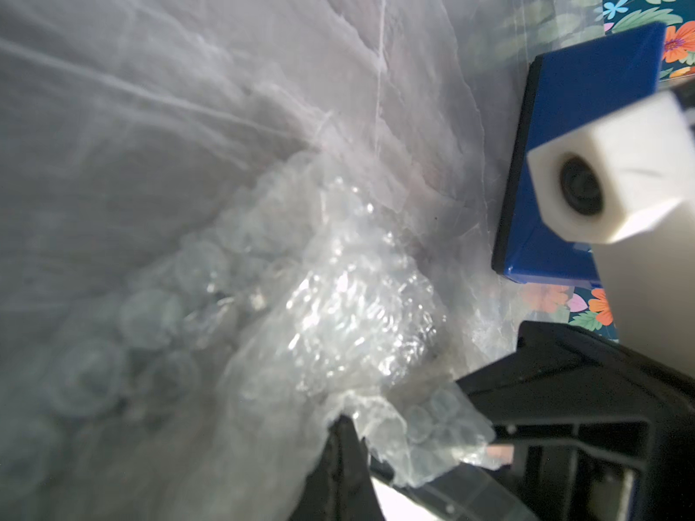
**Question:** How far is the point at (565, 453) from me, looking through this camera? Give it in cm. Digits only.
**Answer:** 9.7

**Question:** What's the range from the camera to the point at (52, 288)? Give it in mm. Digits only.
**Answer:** 50

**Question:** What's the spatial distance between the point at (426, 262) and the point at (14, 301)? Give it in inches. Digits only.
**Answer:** 5.0

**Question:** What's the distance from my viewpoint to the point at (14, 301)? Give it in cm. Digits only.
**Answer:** 4.8

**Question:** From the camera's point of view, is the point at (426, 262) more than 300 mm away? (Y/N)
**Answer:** N

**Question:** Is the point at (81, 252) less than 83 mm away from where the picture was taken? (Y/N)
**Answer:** Y

